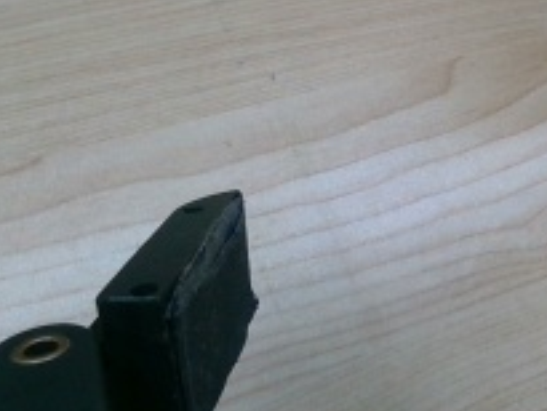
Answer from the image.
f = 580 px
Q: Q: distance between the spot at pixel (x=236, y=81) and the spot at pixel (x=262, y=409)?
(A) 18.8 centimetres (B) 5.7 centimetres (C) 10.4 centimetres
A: (C) 10.4 centimetres
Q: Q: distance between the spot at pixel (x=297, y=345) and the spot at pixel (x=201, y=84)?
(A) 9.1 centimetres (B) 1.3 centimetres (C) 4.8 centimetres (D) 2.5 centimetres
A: (A) 9.1 centimetres
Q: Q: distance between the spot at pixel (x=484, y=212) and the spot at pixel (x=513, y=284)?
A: 2.4 centimetres
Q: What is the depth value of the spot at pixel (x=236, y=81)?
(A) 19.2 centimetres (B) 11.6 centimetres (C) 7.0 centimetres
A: (A) 19.2 centimetres
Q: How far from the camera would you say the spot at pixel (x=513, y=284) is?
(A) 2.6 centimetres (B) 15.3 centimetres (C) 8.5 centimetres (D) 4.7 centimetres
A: (B) 15.3 centimetres
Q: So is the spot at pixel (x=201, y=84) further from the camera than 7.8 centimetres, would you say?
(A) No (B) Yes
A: (B) Yes
